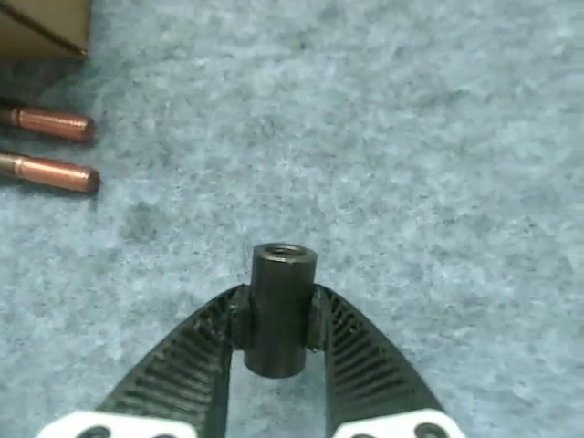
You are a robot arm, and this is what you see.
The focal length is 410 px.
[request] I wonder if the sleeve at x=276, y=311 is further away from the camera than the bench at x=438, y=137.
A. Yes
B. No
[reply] B.
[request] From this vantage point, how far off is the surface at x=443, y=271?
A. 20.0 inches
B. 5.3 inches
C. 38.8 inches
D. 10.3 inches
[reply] B.
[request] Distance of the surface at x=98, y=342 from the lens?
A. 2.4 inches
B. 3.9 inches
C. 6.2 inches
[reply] C.
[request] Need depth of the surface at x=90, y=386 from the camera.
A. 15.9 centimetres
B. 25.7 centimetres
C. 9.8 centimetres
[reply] A.
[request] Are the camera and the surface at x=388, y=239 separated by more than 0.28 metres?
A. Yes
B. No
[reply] B.
